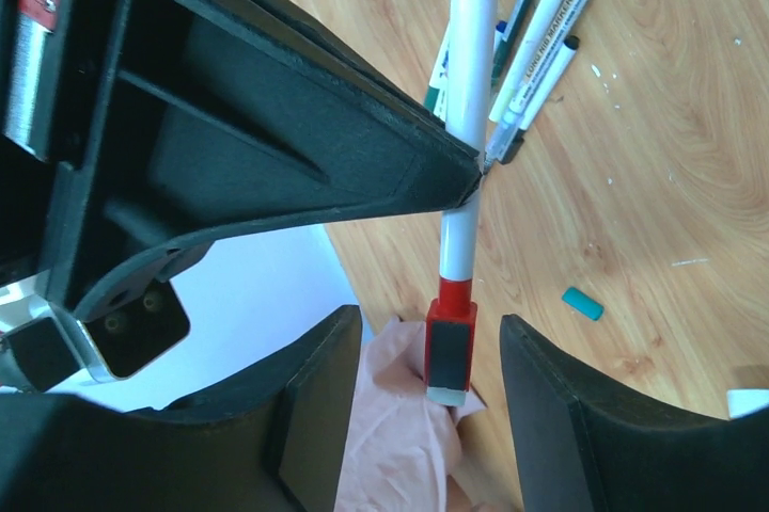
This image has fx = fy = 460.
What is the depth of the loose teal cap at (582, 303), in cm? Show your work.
Real size ≈ 3.3 cm
Edges: (565, 291), (602, 316)
Apparent size = √((602 − 565)² + (316 − 291)²) = 45 px
Depth = focal length × real size ÷ apparent size = 460 × 3.3 ÷ 45 = 33.7 cm
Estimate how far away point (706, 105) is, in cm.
24.5
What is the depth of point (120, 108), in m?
0.10
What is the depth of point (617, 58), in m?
0.27
